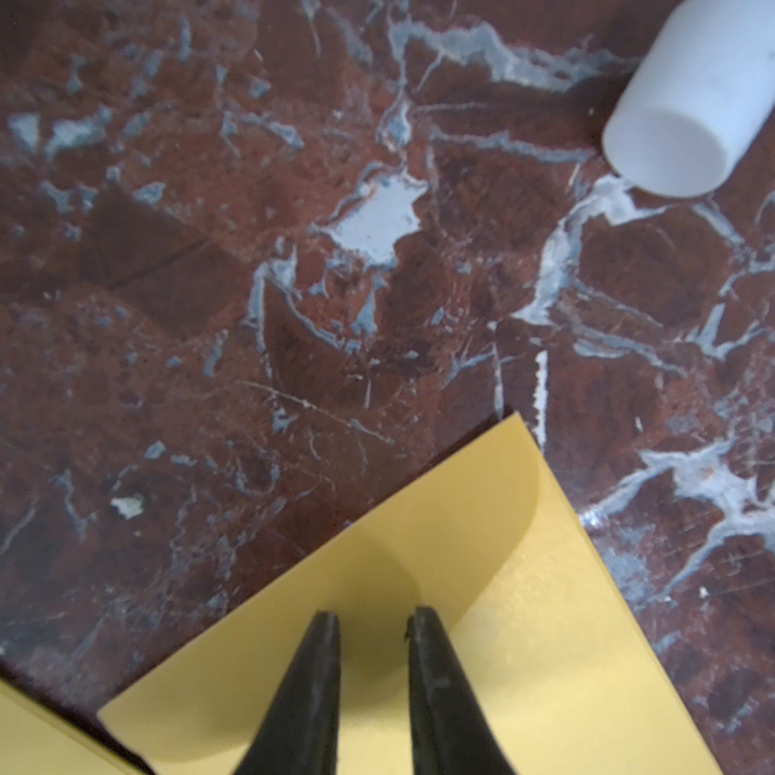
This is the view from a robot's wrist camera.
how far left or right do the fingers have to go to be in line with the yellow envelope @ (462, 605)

Right by 2.0 cm.

